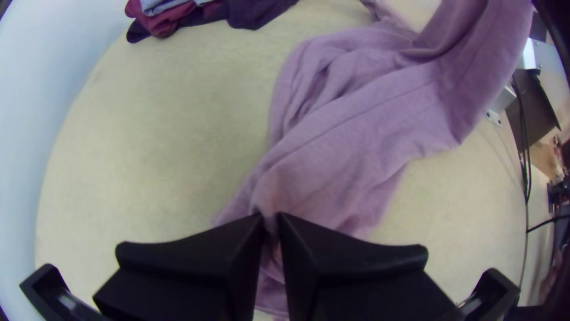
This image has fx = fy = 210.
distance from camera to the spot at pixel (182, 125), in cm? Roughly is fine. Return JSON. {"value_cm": 18}
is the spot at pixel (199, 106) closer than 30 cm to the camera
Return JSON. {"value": true}
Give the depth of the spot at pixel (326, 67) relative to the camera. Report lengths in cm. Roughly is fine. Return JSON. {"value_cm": 18}
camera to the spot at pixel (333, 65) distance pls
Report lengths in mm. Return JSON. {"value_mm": 175}
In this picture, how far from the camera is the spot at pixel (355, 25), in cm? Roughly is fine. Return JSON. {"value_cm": 22}
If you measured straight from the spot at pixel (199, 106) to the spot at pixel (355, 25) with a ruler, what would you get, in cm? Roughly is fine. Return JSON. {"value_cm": 23}
